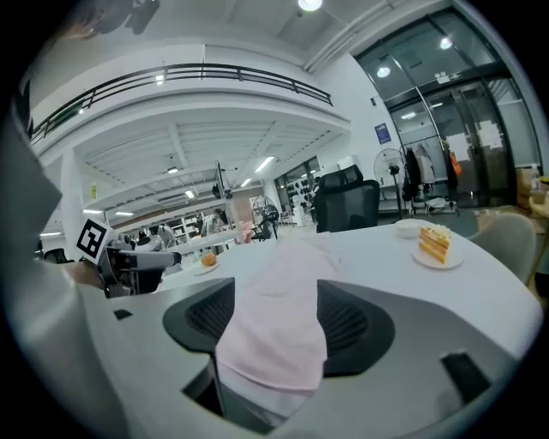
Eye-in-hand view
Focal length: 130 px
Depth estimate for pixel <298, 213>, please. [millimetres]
Roughly 4818 mm
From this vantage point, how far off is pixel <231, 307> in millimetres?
Roughly 84 mm
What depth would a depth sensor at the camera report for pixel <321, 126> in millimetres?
Roughly 2478 mm
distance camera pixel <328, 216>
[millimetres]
Roughly 983 mm
